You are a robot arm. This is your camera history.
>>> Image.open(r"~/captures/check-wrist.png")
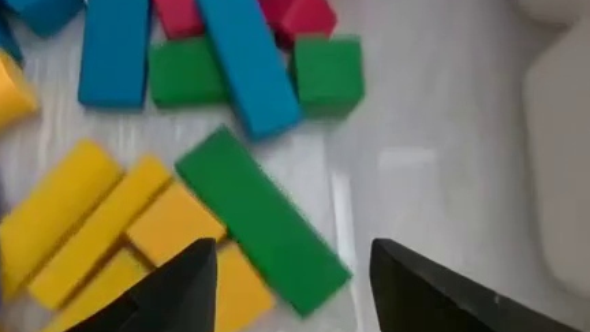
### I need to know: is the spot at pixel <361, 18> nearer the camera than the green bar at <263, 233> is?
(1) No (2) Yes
1

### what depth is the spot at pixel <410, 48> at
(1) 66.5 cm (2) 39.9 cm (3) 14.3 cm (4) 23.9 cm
4

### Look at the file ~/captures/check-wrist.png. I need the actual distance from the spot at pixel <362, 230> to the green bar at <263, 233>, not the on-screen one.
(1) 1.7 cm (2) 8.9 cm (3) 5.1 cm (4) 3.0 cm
3

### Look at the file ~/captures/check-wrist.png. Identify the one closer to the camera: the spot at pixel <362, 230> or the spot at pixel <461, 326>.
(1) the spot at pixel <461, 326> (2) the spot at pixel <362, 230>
1

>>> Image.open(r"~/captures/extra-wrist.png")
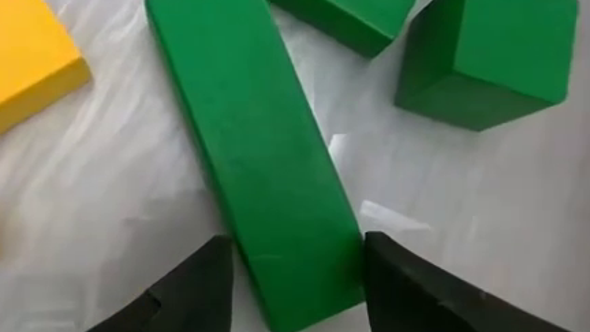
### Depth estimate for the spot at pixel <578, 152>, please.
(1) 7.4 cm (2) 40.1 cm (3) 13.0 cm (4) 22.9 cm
3

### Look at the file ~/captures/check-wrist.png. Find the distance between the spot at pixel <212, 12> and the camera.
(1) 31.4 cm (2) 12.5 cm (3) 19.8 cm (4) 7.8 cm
3

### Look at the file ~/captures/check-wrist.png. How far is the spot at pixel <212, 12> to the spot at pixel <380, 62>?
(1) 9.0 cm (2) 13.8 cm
1

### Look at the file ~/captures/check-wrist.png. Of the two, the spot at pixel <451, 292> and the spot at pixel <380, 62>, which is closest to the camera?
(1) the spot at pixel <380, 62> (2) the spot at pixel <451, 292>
2

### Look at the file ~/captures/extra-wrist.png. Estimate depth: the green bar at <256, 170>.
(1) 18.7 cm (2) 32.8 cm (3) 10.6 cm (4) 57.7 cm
3

